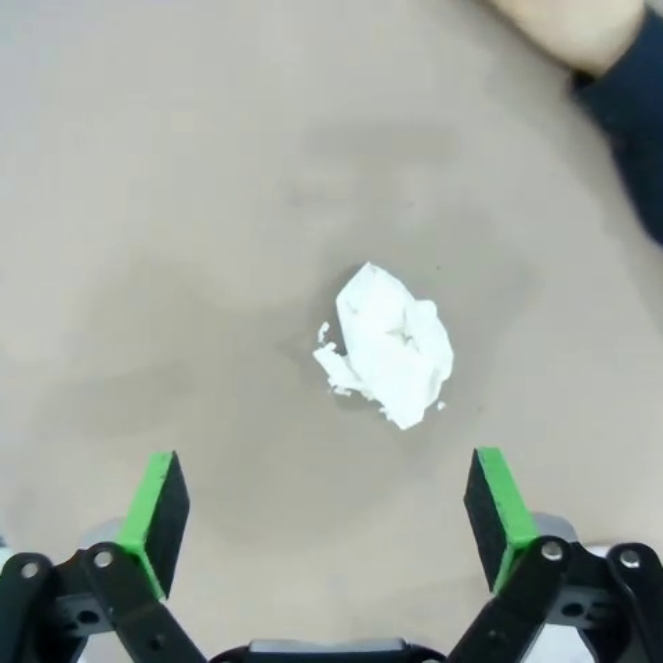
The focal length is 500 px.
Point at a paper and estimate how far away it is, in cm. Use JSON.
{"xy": [395, 359], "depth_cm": 28.7}
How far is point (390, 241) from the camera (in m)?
0.27
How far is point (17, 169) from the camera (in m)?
0.25
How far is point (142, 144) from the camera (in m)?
0.25
